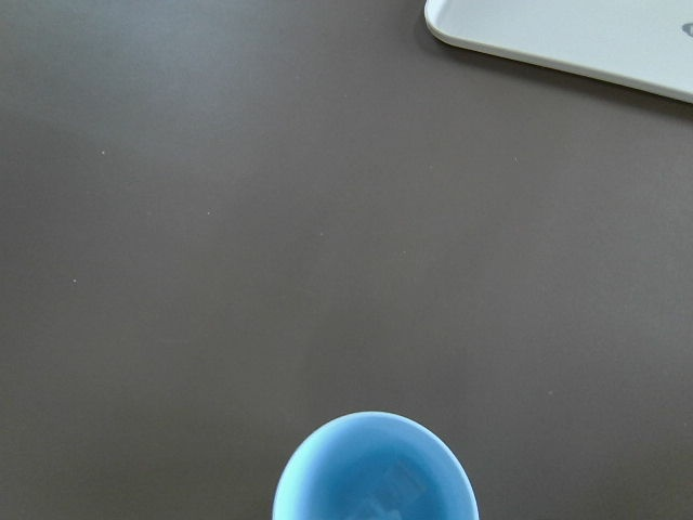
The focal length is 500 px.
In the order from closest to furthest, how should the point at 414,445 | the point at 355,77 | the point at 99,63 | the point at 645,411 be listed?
the point at 414,445 < the point at 645,411 < the point at 355,77 < the point at 99,63

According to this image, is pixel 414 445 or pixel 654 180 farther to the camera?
pixel 654 180

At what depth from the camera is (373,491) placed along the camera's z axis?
9.48 inches

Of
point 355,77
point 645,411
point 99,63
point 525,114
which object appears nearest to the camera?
point 645,411

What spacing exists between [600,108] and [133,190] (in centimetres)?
34.1

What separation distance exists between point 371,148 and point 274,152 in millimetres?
72

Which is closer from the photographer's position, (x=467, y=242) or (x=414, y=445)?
(x=414, y=445)

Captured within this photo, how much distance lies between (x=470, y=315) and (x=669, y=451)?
121 mm

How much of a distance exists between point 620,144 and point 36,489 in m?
0.422

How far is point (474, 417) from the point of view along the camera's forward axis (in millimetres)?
275

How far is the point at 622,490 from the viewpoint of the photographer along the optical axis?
9.90 inches

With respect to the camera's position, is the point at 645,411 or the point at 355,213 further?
the point at 355,213

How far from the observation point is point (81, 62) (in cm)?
43.6

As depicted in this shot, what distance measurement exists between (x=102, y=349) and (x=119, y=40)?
0.285 metres

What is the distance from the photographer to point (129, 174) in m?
0.375

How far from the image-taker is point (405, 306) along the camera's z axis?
307 mm

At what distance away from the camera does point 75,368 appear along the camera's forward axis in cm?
31.2

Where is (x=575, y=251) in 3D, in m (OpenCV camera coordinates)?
(0.141, -0.004, 0.310)

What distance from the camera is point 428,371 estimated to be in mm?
288

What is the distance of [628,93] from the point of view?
14.07 inches

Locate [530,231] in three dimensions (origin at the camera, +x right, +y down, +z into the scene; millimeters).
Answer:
(116, -17, 319)

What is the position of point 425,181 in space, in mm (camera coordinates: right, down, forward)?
(53, -53, 344)

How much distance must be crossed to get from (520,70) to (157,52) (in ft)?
0.987
